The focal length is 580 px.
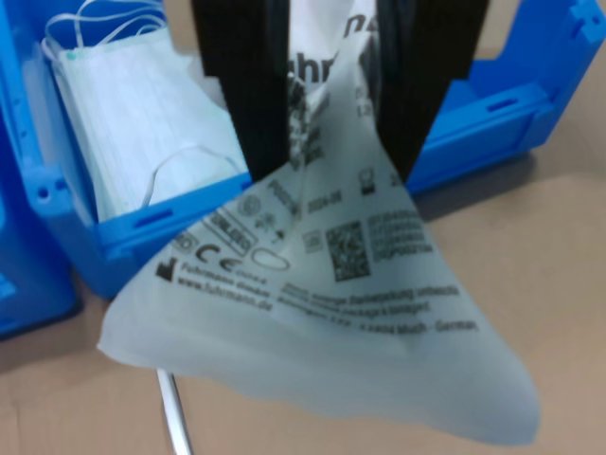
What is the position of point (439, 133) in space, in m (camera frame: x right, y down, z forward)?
(0.077, -0.054, 0.338)

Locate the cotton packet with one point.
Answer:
(312, 312)

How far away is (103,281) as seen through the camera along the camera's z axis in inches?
12.32

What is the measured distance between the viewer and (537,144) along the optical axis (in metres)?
0.385

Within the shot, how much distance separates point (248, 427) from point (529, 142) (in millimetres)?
247

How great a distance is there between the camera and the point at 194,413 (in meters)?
0.300

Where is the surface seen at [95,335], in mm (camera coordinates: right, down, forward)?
(-119, 62, 334)

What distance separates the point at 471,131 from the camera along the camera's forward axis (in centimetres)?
34.2

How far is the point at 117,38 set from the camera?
0.447m

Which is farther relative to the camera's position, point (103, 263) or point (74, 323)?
point (74, 323)

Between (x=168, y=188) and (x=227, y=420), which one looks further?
(x=168, y=188)

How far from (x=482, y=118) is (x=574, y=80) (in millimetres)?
55

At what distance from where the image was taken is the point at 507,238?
0.359 m

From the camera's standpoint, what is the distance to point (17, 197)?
0.262 m

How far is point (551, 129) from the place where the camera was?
1.231ft

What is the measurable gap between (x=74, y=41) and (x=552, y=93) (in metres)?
0.333

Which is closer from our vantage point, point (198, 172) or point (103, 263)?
point (103, 263)

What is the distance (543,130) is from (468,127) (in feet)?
0.205
